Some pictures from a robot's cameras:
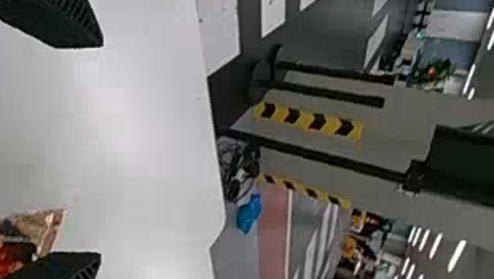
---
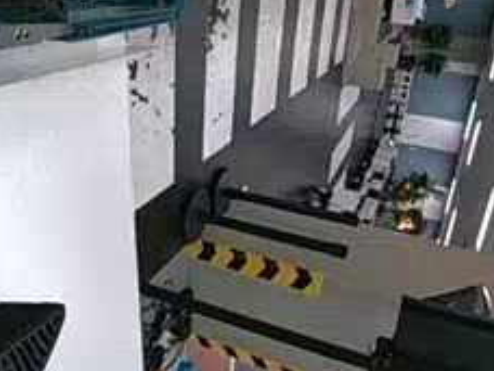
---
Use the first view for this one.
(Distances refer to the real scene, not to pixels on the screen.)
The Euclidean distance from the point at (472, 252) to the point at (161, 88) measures 7.71 meters.
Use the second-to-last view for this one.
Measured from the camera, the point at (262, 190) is 3.18 meters away.
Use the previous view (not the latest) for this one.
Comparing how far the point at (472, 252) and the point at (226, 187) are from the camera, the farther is the point at (472, 252).
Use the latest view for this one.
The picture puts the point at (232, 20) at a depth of 2.63 meters.
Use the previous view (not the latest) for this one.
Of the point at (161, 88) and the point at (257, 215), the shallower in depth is the point at (161, 88).
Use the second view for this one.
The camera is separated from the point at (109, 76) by 0.54 meters.
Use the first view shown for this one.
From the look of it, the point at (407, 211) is 2.44 meters from the camera.
